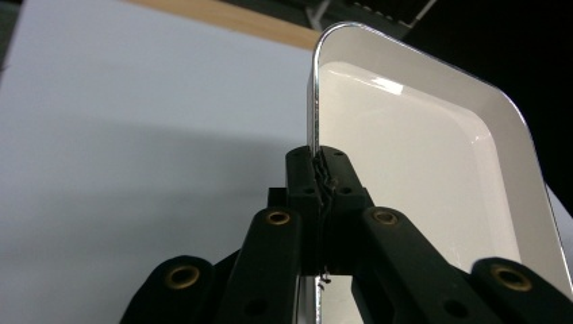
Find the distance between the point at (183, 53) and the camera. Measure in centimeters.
About 31.3 centimeters from the camera.
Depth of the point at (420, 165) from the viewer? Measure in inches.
Looks like 7.8 inches.
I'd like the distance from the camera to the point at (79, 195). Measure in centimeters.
Close to 19.6 centimeters.
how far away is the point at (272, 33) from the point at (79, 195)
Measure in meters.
It comes to 0.353 meters.
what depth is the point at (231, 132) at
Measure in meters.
Close to 0.284 meters.
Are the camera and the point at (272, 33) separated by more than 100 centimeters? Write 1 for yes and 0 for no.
0
